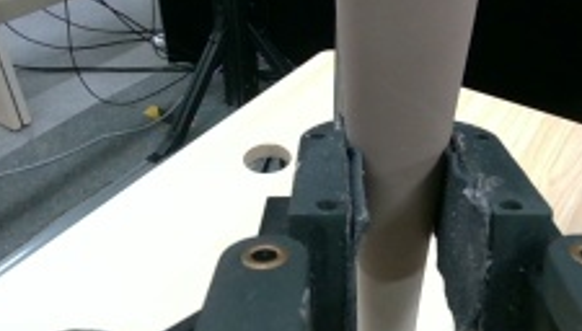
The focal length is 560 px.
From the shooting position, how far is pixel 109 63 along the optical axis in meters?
1.971

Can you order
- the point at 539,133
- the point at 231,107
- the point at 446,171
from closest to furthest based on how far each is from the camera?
the point at 446,171 → the point at 539,133 → the point at 231,107

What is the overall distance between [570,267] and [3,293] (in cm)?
48.1

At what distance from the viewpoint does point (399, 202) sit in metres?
0.099

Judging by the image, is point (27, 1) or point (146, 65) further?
point (146, 65)

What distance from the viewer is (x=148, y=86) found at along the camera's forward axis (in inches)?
73.07

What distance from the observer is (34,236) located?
4.475ft

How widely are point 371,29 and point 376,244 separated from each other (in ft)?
0.154

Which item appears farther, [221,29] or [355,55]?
[221,29]

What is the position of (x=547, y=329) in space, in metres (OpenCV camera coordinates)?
(0.034, 0.022, 0.073)

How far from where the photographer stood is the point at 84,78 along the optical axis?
1.905m

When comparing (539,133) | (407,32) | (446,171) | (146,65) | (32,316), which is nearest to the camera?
(407,32)

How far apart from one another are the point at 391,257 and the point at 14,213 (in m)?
1.474

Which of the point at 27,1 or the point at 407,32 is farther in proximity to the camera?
the point at 27,1

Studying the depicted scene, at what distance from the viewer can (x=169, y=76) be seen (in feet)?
6.245

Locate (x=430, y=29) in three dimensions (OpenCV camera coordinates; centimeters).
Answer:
(1.9, -1.9, 7.6)

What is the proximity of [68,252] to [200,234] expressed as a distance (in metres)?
0.109

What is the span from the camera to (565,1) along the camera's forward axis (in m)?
1.008

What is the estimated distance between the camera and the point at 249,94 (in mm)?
1718

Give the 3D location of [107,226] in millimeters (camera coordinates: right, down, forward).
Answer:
(-161, 53, 521)

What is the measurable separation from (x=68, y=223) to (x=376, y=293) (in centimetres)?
135.7

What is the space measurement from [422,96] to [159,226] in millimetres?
460

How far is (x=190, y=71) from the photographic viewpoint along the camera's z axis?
6.308 feet
